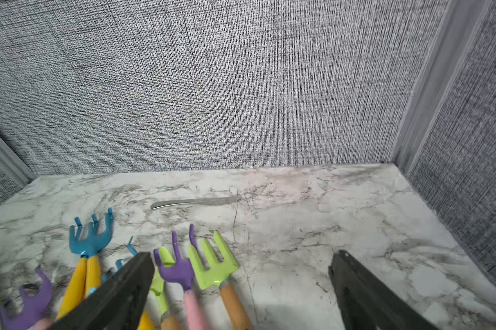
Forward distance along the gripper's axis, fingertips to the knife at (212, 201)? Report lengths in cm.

30.7

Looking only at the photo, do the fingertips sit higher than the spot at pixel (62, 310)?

yes

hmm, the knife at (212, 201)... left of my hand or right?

left

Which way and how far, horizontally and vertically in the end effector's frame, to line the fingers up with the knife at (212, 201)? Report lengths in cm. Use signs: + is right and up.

(-7.6, -21.3)

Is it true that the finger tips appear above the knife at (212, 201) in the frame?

no

